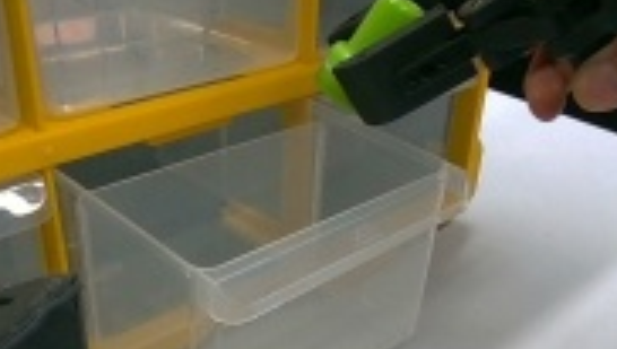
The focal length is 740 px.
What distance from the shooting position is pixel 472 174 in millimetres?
431

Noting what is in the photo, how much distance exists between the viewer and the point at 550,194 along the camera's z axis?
49.8cm

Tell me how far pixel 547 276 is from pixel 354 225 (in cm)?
20.9

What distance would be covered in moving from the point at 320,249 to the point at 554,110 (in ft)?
0.32

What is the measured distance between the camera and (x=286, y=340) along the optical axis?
25.2 cm

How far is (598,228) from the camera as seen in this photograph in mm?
455

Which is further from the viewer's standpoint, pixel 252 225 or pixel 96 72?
pixel 252 225

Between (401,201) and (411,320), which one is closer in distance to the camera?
(401,201)

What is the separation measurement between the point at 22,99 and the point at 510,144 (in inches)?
16.33

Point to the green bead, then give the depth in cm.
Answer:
(394, 15), 23.8 cm

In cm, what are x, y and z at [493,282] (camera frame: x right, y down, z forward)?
(10.1, 5.9, 39.2)

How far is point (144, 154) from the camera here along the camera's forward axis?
27.5 centimetres

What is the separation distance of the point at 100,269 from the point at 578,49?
16.7 centimetres

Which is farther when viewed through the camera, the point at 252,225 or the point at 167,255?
the point at 252,225

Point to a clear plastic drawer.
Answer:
(262,279)

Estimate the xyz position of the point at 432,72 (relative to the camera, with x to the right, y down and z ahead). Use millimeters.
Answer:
(38, -30, 226)

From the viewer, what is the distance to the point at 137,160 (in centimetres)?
27.3

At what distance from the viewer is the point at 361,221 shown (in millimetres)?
237

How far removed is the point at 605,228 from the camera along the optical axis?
1.493 ft
